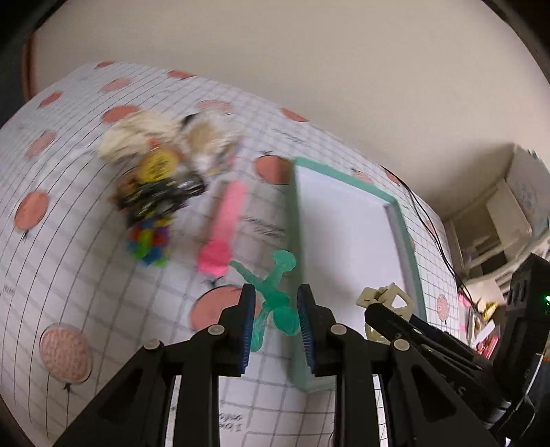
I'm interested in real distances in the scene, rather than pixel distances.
**Question:** Report the point-to-point distance between point (314, 216) and point (407, 161).
**Answer:** 43.6 centimetres

**Question:** What's the distance from my viewpoint to point (295, 402)?
**Answer:** 16.7 centimetres

**Question:** Check which of point (290, 90) and point (187, 112) is farther from the camera.
**Answer:** point (290, 90)

**Question:** how far point (295, 402) from point (392, 239)
**Answer:** 31.0 centimetres

**Question:** I need to know if point (407, 161) is closer than 29 centimetres to the camera. Reply YES or NO.
**Answer:** NO

**Question:** I need to know if point (314, 216) is closer than 60 centimetres to the camera. Reply YES or NO.
**Answer:** YES

**Question:** Which has the larger depth value, point (378, 351) or point (392, 239)?
**Answer:** point (392, 239)

**Question:** Compute the norm of the vector from point (378, 351) to point (290, 90).
**Answer:** 53.6 centimetres

